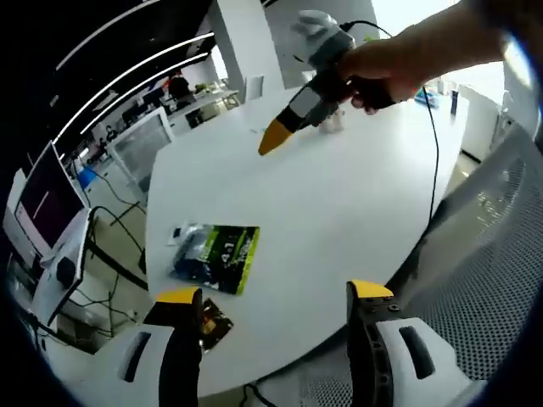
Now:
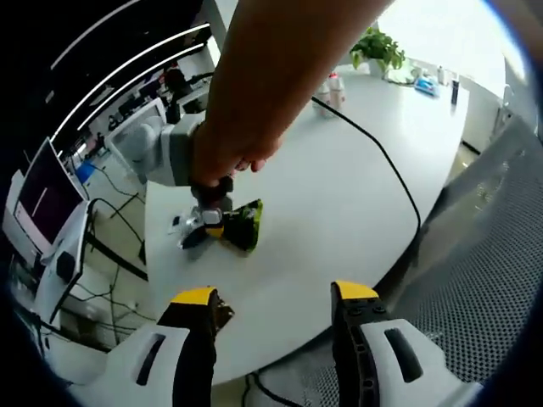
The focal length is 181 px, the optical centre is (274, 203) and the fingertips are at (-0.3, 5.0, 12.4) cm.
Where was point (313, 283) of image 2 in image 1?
[313, 295]
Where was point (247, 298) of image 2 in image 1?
[246, 311]
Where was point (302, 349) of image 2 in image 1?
[303, 359]
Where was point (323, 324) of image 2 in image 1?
[327, 332]
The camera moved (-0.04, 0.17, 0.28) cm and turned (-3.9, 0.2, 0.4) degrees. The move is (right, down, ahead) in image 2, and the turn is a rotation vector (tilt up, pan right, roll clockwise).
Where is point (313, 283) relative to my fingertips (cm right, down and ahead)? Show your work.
Match in image 1: (313, 295)
Lens distortion: too large to triangulate
Estimated depth ≈ 19.8 cm
Right of the camera ≈ 4.6 cm
Down from the camera ≈ 9.6 cm
Offset = (right, down, depth) - fingertips = (4.6, 9.6, 19.8) - (-0.3, 5.0, 12.4) = (4.9, 4.6, 7.4) cm
If I closed now, would that point be between the fingertips? no
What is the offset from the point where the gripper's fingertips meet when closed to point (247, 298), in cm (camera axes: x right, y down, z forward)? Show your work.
Match in image 1: (246, 311)
Lens distortion: too large to triangulate
Estimated depth ≈ 20.4 cm
Right of the camera ≈ -3.5 cm
Down from the camera ≈ 12.1 cm
Offset = (right, down, depth) - fingertips = (-3.5, 12.1, 20.4) - (-0.3, 5.0, 12.4) = (-3.2, 7.1, 8.0) cm
If I closed now, would that point be between the fingertips? no
